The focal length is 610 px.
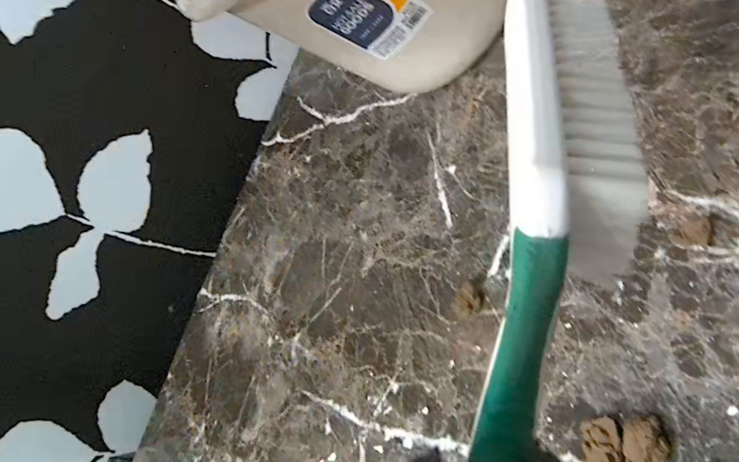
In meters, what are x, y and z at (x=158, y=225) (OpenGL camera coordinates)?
(-0.228, 0.013, -0.749)

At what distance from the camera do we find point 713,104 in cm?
27.5

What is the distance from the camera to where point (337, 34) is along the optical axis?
392 millimetres

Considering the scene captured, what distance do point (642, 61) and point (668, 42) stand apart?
1.7cm

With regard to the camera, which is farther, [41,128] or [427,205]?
[41,128]

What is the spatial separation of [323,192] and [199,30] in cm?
28.8

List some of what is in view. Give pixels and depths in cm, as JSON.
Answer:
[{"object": "white-headed brush", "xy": [560, 98], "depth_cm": 13.4}]

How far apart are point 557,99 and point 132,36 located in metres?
0.66

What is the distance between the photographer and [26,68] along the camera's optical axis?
660 mm

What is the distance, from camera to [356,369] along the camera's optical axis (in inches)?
17.93

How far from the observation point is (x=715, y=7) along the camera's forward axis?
0.29 m

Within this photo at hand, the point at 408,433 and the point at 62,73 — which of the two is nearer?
the point at 408,433

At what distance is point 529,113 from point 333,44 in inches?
11.62

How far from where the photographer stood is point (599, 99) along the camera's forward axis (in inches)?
5.24

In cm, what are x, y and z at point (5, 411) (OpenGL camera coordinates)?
(-34.7, -15.6, -71.1)

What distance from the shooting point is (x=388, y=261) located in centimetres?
46.2

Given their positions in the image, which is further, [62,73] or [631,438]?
[62,73]

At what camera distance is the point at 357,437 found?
435 mm
